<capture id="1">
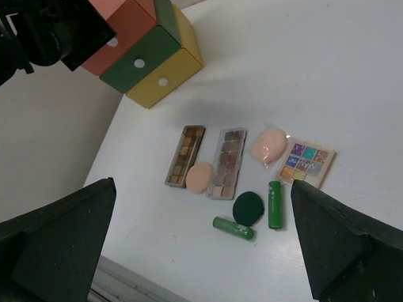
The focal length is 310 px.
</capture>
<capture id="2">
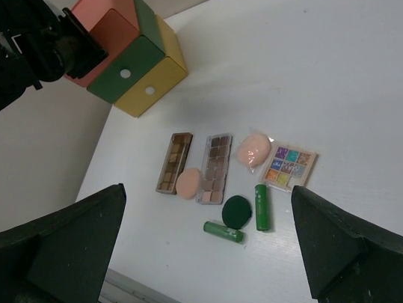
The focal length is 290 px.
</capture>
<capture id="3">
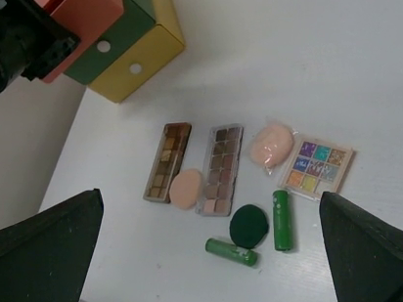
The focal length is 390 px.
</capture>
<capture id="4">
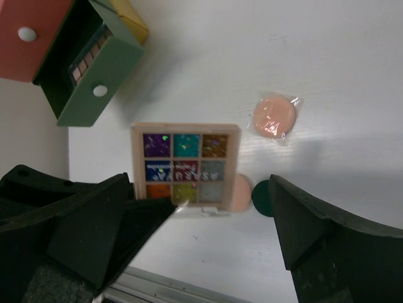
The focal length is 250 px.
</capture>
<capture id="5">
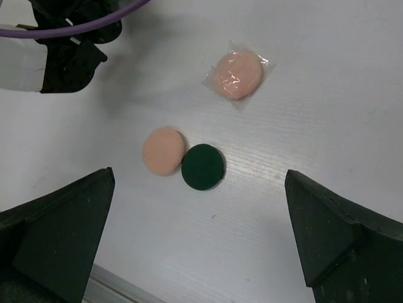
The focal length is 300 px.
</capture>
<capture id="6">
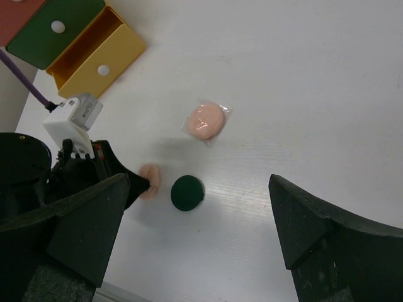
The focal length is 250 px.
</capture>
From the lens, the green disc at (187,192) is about 14.2 in away.
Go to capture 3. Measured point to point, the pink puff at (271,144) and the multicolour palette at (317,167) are 2.8 in apart.
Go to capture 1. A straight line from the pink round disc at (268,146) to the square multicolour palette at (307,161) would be 2.8 in long.
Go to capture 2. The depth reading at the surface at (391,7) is 16.8 in.
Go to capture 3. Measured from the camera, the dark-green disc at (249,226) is 18.0 in away.
